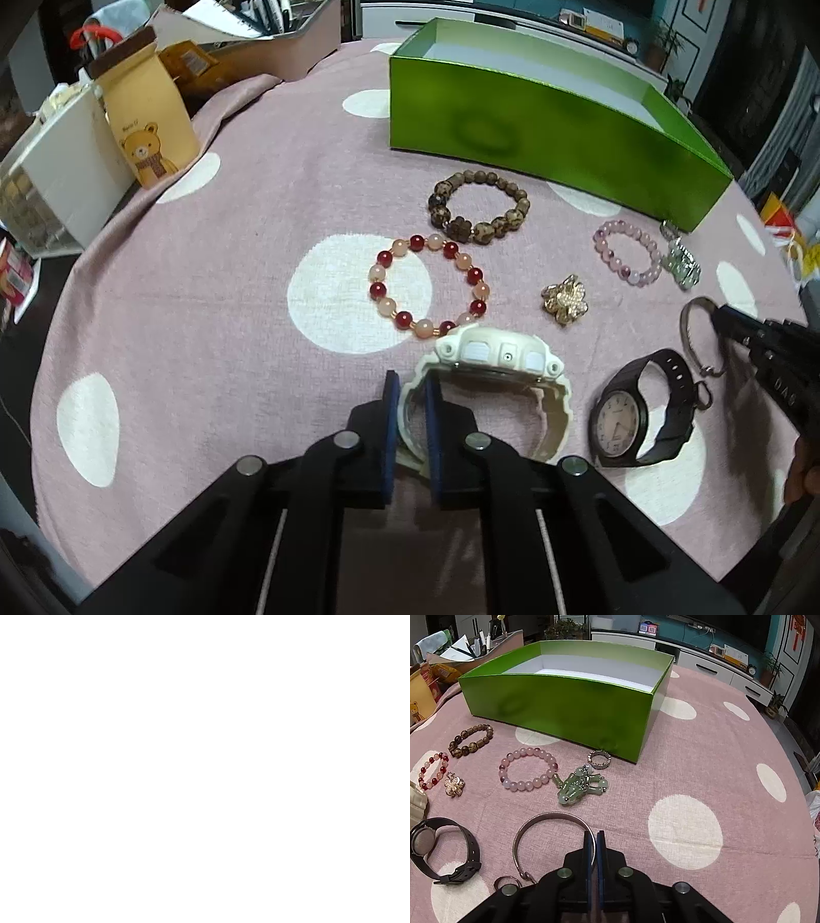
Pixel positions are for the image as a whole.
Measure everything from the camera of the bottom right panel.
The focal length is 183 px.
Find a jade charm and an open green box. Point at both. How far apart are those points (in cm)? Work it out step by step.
Jade charm: pixel (580, 787), depth ≈ 14.5 cm
Open green box: pixel (568, 686), depth ≈ 13.4 cm
Difference in the image plane ≈ 8.5 cm
Depth difference = 14.5 − 13.4 = 1.1 cm
Straight-line distance = √(difference in the image plane² + depth difference²) = √(8.5² + 1.1²) = 8.6 cm
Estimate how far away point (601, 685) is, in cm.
12.1
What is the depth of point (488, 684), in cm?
16.2
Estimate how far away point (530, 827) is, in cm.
13.4
